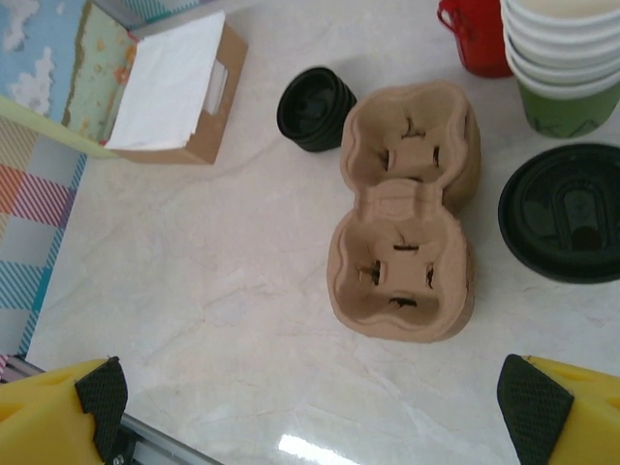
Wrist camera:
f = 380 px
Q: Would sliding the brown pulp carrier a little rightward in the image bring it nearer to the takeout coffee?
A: yes
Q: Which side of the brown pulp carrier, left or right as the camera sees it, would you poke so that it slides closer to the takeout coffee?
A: left
